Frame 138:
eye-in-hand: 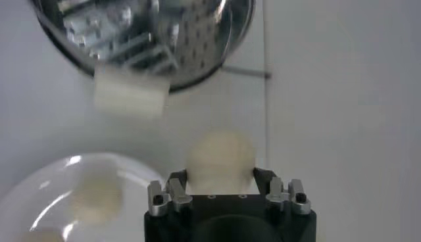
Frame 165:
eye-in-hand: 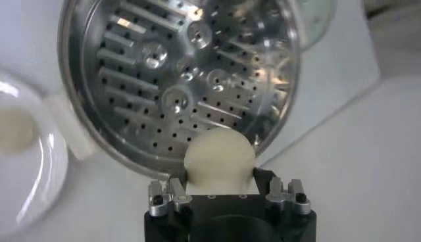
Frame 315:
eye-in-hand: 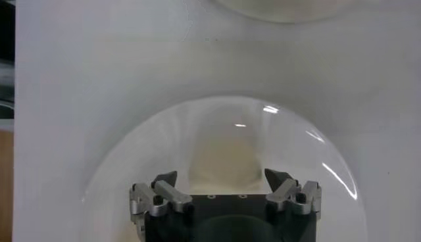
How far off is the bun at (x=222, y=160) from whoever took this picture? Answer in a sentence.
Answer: As far as I can tell, the bun at (x=222, y=160) is 243 millimetres from the camera.
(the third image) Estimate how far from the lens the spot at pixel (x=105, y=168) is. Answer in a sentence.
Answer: The camera sees the spot at pixel (x=105, y=168) at a depth of 222 millimetres.
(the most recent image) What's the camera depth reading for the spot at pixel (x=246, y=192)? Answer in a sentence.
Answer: The spot at pixel (x=246, y=192) lies at roughly 247 millimetres from the camera.
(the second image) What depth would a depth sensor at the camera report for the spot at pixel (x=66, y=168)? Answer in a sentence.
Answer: The spot at pixel (x=66, y=168) lies at roughly 405 millimetres from the camera.
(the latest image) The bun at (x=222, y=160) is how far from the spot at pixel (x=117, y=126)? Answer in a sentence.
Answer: Going straight from the spot at pixel (x=117, y=126) to the bun at (x=222, y=160) covers 123 millimetres.
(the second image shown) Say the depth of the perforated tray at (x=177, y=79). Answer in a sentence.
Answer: From where the picture was taken, the perforated tray at (x=177, y=79) is about 330 millimetres away.
